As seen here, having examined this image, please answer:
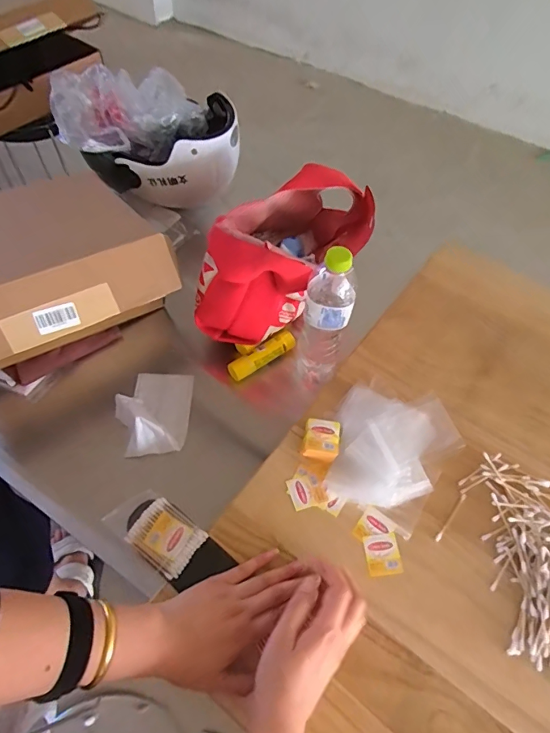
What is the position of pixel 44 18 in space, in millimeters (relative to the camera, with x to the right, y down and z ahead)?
(-451, -680, 875)

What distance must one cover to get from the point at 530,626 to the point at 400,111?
206.4cm

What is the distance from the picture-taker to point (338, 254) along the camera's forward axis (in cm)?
52.9

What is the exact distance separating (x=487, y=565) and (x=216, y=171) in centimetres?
74.2

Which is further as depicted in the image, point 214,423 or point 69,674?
point 214,423

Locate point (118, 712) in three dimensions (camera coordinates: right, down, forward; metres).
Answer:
(-0.289, 0.638, 0.825)

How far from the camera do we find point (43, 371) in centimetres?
65.8

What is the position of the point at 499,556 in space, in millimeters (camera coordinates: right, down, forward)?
(256, 216, 509)

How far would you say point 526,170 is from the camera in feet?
5.98

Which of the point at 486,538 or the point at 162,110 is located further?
the point at 162,110

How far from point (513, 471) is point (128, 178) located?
2.495ft

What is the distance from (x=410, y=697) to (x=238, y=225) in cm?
60.6

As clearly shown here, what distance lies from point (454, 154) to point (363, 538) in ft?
6.30

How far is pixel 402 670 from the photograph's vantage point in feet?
1.47

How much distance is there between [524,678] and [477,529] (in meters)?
0.14

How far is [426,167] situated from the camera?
1993 millimetres

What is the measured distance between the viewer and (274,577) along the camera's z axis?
0.47m

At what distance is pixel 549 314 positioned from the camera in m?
0.73

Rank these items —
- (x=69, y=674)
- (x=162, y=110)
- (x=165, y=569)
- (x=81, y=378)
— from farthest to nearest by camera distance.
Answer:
1. (x=162, y=110)
2. (x=81, y=378)
3. (x=165, y=569)
4. (x=69, y=674)

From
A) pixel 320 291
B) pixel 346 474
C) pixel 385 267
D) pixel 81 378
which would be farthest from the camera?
pixel 385 267

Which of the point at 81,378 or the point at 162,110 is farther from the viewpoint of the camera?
the point at 162,110

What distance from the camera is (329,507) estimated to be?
0.54m

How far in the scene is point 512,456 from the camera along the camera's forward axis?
586 mm
